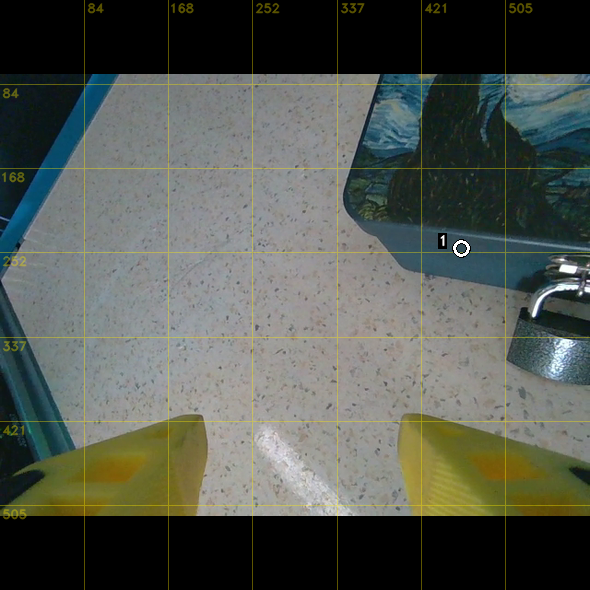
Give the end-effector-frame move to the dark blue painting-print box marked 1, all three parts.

5.9 centimeters to the right; 3.0 centimeters up; 6.0 centimeters forward

